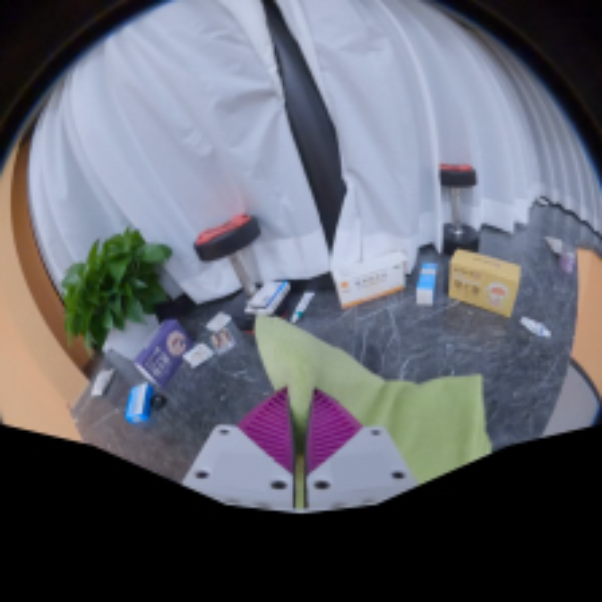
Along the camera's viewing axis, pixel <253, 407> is 40.6 cm out.
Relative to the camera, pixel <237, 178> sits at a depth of 43.5 cm.
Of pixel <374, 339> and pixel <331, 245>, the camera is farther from pixel <331, 245>.
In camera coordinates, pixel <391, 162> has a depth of 41.0 cm.
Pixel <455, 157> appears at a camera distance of 49.4 cm.
